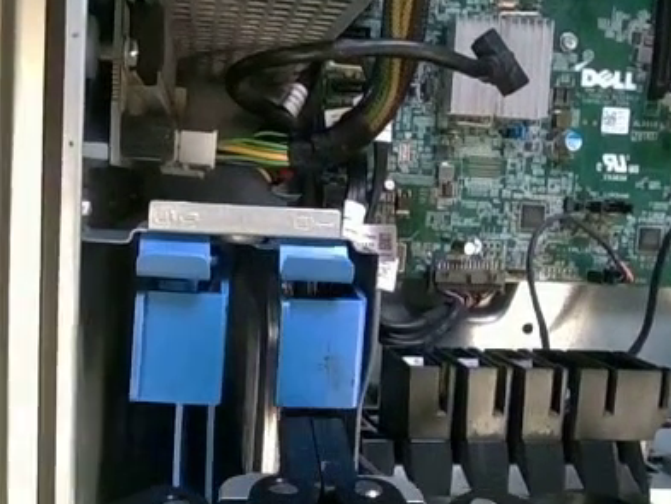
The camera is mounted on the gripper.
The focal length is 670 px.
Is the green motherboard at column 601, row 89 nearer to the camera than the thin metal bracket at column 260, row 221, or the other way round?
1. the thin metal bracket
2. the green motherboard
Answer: 1
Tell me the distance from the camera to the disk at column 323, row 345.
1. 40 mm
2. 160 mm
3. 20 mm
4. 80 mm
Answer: 2
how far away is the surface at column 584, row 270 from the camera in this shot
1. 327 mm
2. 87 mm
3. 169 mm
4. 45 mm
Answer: 1
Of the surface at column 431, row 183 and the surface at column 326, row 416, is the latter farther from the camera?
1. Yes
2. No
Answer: 2
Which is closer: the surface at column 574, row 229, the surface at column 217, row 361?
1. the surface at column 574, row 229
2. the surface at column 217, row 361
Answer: 2
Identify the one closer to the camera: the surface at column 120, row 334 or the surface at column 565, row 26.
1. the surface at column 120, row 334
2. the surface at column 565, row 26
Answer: 1
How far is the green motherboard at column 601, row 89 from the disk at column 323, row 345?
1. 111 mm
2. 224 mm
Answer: 2
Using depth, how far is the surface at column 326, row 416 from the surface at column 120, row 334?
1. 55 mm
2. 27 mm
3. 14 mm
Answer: 1
